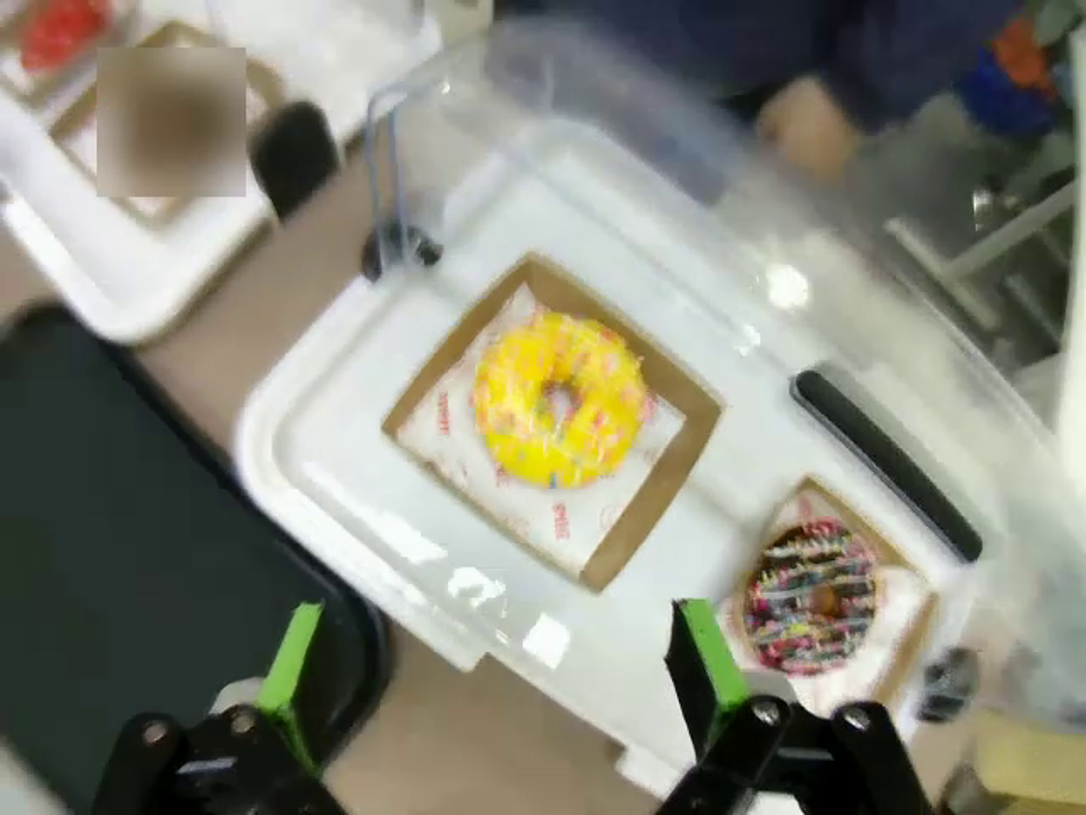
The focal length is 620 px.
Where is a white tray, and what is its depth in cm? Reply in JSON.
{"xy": [323, 471], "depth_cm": 32.0}
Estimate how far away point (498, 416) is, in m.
0.312
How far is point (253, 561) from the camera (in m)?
0.311
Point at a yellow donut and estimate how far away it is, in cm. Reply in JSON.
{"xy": [564, 352], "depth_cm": 32.3}
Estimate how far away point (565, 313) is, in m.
0.350
